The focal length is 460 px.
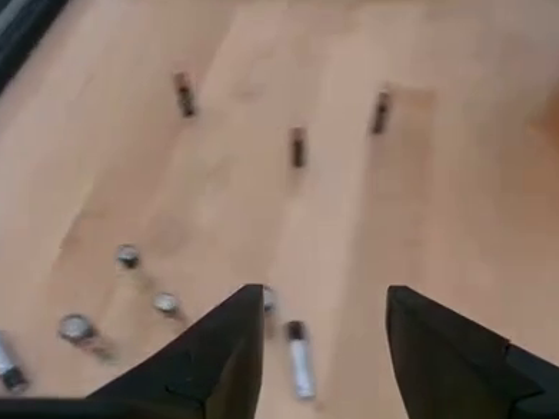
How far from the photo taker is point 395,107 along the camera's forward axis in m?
0.36

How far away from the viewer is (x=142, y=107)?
372mm

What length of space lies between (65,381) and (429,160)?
0.28m

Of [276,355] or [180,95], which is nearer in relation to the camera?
[276,355]

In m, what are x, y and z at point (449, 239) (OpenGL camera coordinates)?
(0.112, -0.020, -0.302)

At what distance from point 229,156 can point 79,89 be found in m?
0.14

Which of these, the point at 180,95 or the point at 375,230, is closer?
the point at 375,230

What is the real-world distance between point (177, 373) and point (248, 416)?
0.03 m

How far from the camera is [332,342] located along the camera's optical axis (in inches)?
10.59

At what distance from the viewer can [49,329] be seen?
278mm

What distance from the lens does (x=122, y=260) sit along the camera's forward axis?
257 mm

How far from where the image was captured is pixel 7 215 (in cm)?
32.2

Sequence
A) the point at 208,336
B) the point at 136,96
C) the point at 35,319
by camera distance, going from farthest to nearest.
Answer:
1. the point at 136,96
2. the point at 35,319
3. the point at 208,336

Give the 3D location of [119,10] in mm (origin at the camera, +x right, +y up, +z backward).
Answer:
(-148, 184, -437)

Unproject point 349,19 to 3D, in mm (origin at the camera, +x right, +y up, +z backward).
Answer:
(64, 172, -422)

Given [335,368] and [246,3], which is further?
[246,3]

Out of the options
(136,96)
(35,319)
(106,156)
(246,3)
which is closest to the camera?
(35,319)

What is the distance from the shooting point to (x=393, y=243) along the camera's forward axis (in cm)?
30.2

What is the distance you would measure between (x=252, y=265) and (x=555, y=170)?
22.7cm

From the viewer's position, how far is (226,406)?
0.07 metres

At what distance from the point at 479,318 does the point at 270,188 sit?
160 mm

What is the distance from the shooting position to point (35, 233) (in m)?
0.31

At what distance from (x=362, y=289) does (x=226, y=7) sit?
297mm
